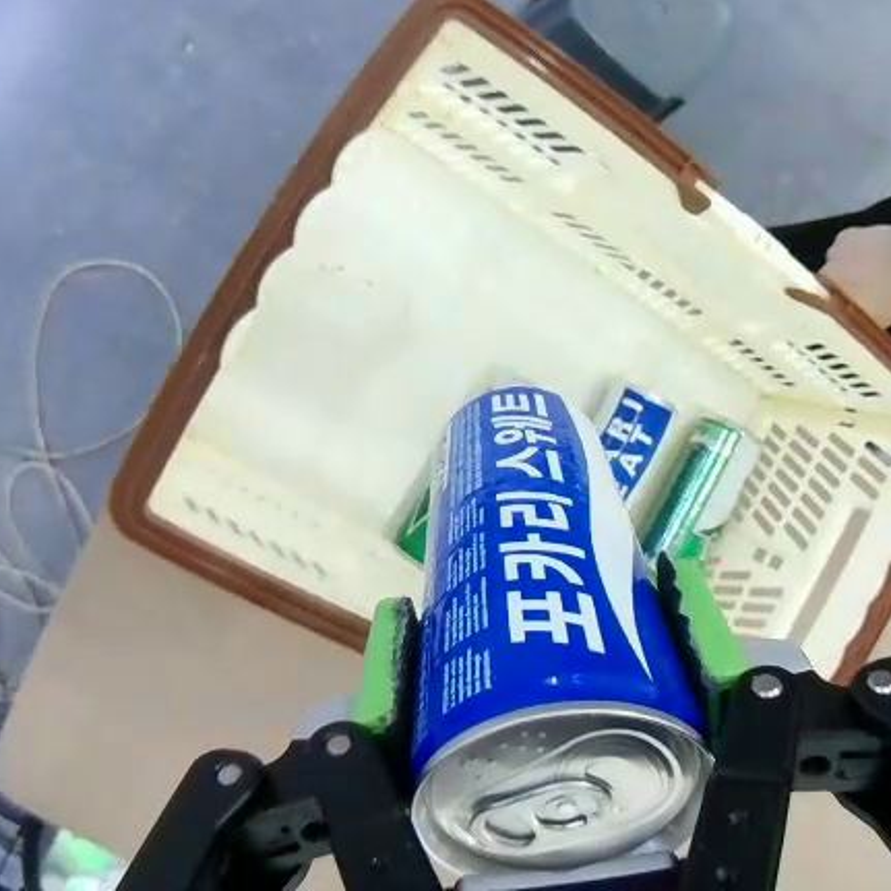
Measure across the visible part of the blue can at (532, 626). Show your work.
Real size ≈ 4.3 cm
Edge pixels: (421, 633), (663, 619)
Size in the image = √((663 - 421)² + (633 - 619)²) = 242 px
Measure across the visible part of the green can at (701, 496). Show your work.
Real size ≈ 5.3 cm
Edge pixels: (669, 480), (731, 511)
Size in the image = √((731 - 669)² + (511 - 480)²) = 69 px
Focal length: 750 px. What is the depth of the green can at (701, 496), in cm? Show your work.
Depth = focal length × real size / size in the image = 750 × 5.3 / 69 = 57.6 cm
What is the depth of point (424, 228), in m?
0.499
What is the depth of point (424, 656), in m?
0.125
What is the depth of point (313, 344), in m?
0.478
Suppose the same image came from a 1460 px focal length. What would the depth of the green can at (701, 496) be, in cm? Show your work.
Depth = focal length × real size / size in the image = 1460 × 5.3 / 69 = 112.1 cm
